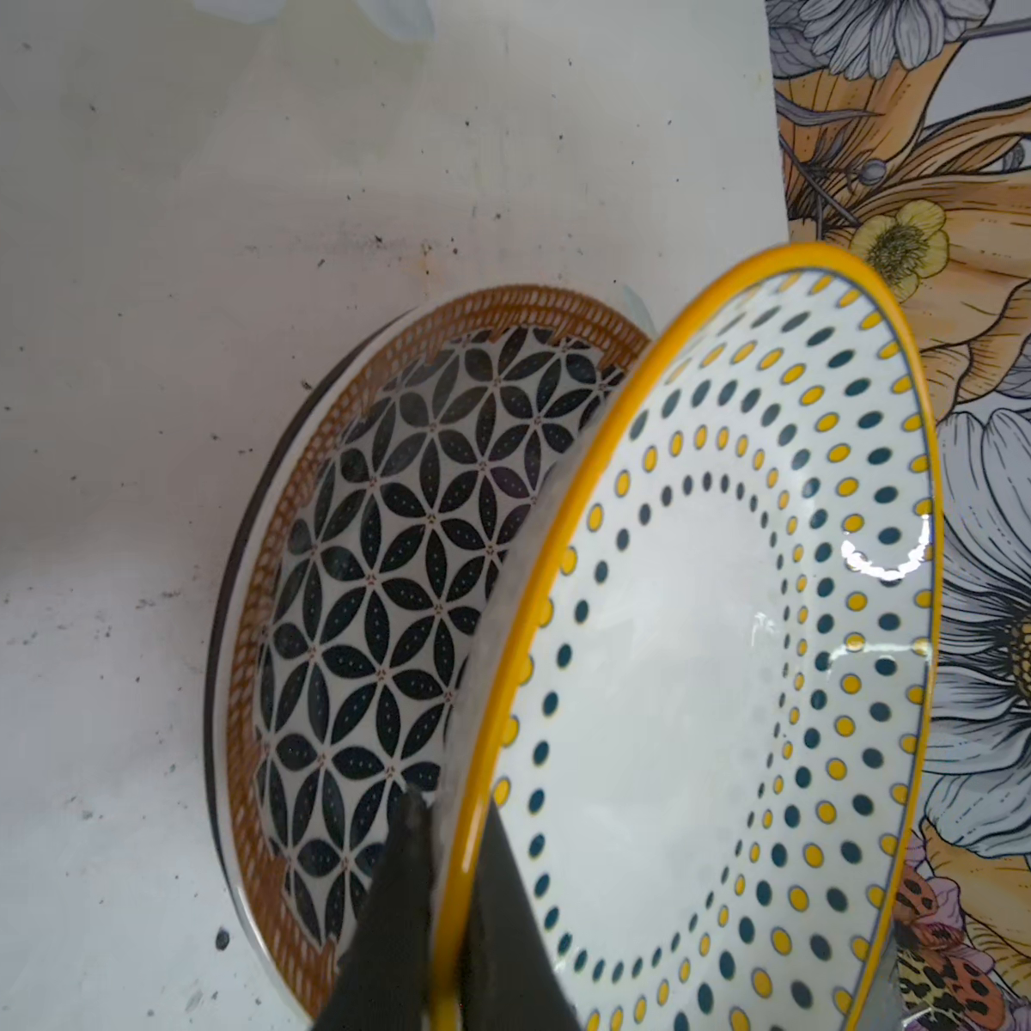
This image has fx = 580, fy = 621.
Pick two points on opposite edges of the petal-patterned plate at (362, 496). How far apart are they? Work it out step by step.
Actual size ≈ 14.4 cm
Edges: (228, 880), (514, 287)
Apparent size = √((514 - 228)² + (880 - 287)²) = 658 px
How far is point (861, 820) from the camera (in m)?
0.189
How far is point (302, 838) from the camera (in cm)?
13.4
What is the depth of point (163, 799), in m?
0.147
